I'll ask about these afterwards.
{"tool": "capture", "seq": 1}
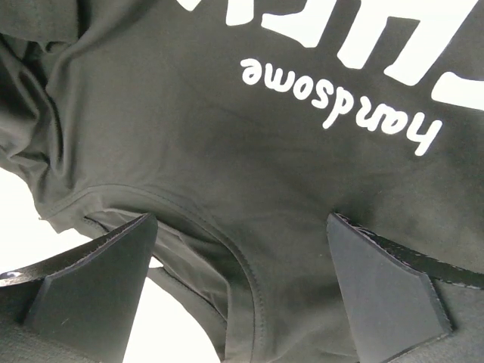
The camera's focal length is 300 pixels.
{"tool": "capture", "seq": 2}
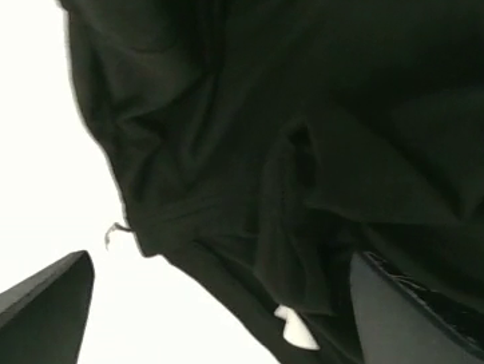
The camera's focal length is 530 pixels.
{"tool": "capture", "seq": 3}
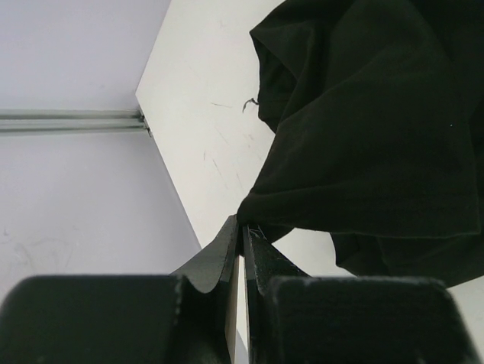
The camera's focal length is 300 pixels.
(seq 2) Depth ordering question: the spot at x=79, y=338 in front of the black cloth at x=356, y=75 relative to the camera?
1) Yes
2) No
1)
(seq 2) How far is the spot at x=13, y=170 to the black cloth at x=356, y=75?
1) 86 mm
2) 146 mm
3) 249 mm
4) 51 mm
3)
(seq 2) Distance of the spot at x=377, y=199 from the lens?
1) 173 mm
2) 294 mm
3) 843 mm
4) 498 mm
1)
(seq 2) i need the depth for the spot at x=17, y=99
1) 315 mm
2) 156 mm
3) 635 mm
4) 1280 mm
1)
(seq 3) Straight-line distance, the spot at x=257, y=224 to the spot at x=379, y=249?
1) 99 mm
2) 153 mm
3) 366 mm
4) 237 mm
2)
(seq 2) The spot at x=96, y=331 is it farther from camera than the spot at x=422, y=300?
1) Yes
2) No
1)
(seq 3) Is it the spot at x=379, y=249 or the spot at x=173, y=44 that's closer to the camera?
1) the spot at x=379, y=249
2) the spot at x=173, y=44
1)
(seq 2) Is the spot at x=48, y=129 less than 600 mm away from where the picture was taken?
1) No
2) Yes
2)
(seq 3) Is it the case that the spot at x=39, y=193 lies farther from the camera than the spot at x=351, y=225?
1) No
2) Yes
2)
